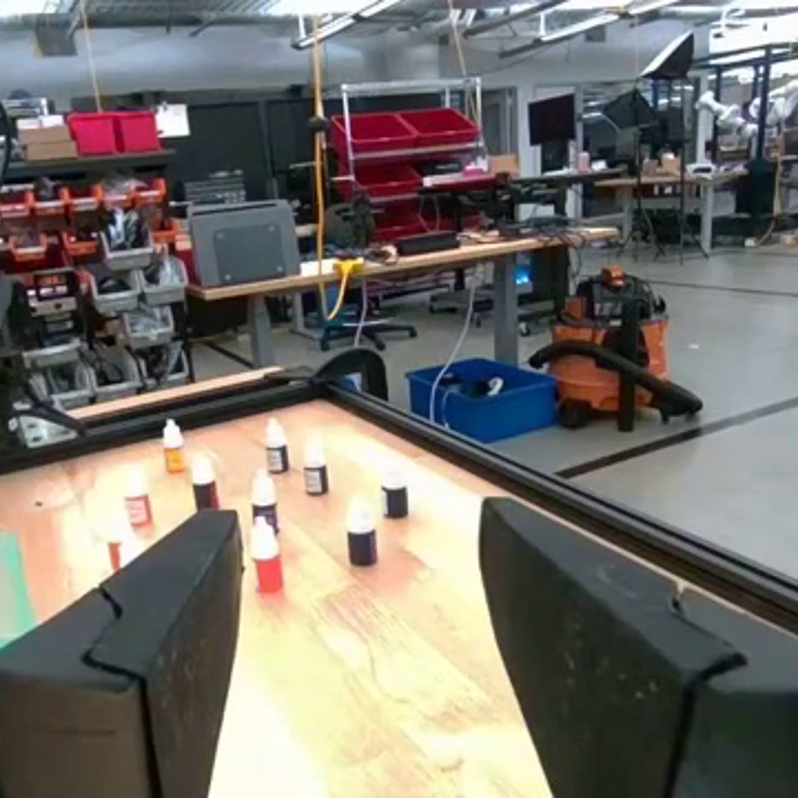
Query: how much do i slide the jaws over and up or down so they're lined up on the white cap near column 262, row 535
[a] right: 3.1 centimeters, then down: 18.3 centimeters [b] right: 3.1 centimeters, then up: 18.3 centimeters [c] left: 3.1 centimeters, then down: 18.3 centimeters [d] left: 3.1 centimeters, then up: 18.3 centimeters
Result: c
Query: Determine if the end effector, advanced 50 centimeters along its pointing direction, would still be short of the white cap near column 262, row 535.
[a] Yes [b] No
Result: b
